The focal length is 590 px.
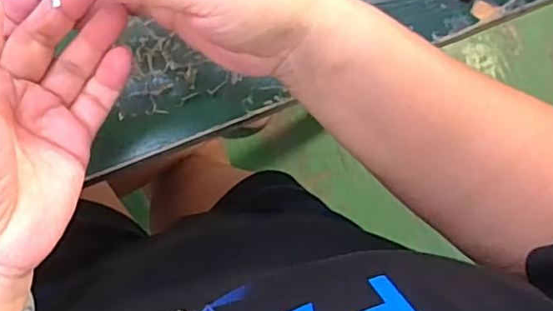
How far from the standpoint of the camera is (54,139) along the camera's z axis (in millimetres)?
254

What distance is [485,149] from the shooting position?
0.951 feet

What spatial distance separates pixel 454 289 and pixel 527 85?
110.2 cm

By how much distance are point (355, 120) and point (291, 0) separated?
72 mm

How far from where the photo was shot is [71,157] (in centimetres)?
25.5

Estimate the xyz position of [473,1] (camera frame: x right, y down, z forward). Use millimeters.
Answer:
(122, -98, 386)

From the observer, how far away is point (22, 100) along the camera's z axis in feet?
0.820

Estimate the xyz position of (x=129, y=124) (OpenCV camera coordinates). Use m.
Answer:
(-0.086, -0.018, 0.336)

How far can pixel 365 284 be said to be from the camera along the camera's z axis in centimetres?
23.9

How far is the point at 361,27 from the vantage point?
0.259 metres

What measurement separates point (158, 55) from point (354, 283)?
18.3cm

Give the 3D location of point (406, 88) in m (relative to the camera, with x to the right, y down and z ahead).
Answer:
(0.057, -0.030, 0.274)

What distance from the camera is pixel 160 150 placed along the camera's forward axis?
1.103 ft

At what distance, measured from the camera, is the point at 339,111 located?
0.285 metres

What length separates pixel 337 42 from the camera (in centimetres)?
26.0
